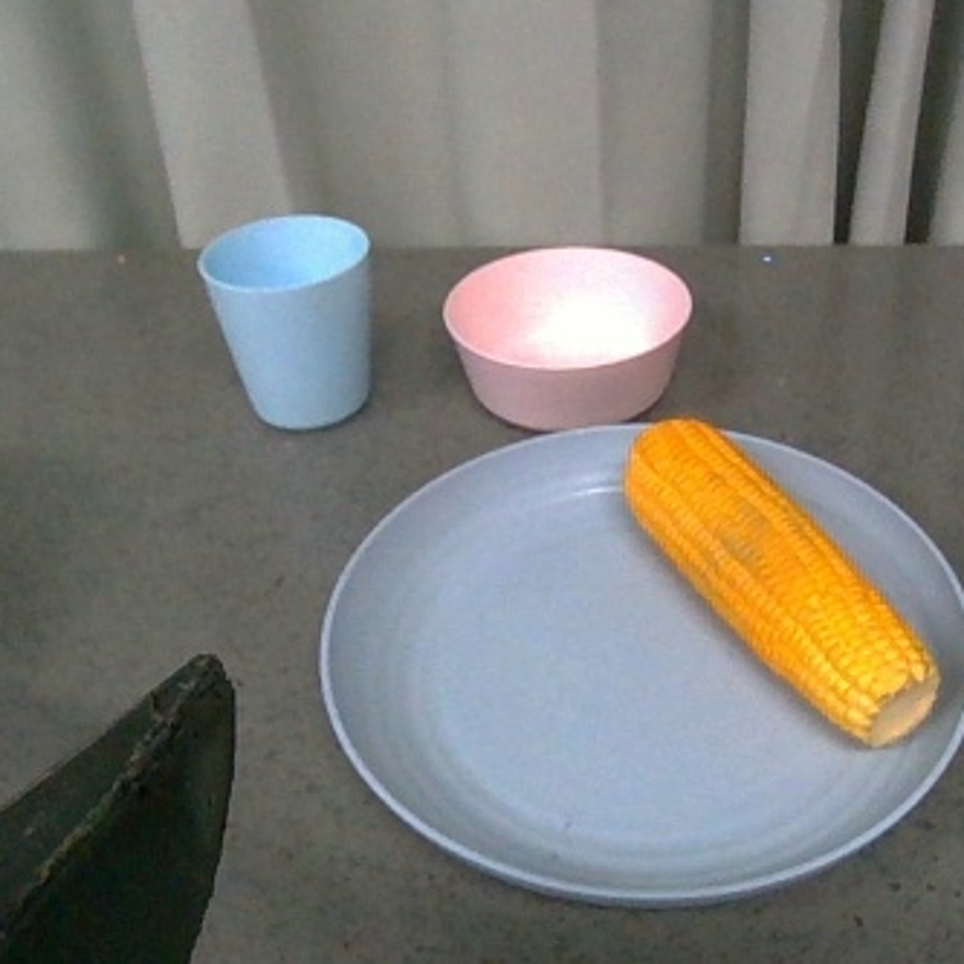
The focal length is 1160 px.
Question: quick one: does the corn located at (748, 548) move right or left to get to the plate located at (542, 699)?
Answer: left

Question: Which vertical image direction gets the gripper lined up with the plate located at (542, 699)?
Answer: down

